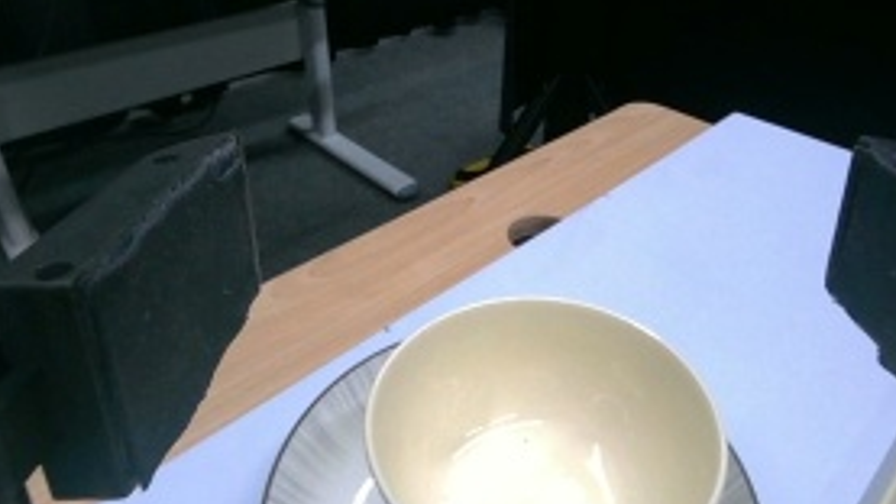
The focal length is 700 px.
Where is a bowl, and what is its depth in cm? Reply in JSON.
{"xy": [548, 444], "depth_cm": 30.3}
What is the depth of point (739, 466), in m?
0.27
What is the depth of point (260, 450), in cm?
30.7
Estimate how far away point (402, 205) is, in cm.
167.3
